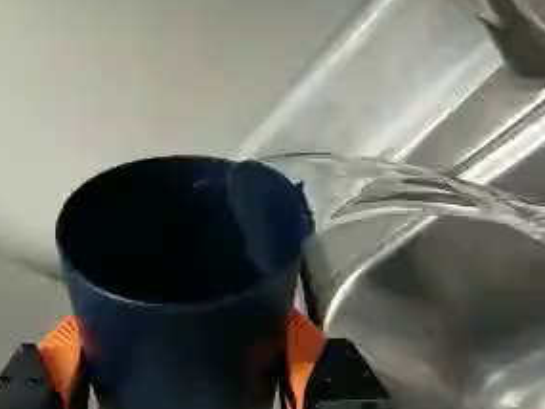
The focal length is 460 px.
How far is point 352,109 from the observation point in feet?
1.521

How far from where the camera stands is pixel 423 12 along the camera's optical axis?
1.369 feet

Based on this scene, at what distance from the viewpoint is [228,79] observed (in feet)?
1.495

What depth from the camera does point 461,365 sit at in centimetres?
47.1

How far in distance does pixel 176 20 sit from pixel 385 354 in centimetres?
35.5

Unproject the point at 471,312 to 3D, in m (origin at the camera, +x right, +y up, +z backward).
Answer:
(0.174, -0.099, -0.448)

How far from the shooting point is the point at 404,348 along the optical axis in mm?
446

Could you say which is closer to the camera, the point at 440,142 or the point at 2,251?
the point at 440,142

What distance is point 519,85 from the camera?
1.217 ft

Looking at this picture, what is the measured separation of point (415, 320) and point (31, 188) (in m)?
0.434

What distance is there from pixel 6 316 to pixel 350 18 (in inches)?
17.53

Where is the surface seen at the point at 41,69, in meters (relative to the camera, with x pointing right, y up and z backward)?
(-0.223, 0.131, -0.420)

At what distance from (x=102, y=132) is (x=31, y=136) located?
7.8cm

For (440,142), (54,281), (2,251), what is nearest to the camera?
(440,142)

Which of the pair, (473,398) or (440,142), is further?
(473,398)

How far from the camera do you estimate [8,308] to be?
1.460ft

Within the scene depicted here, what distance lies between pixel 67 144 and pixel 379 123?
12.59 inches

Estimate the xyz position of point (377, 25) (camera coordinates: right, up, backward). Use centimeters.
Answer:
(8.3, 14.8, -42.1)

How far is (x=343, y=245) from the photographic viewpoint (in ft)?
1.477

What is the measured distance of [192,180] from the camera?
0.556 ft

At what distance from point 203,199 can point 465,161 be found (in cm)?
27.0

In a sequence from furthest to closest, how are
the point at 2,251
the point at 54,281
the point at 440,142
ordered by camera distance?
the point at 2,251 > the point at 54,281 > the point at 440,142

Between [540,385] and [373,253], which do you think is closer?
[373,253]
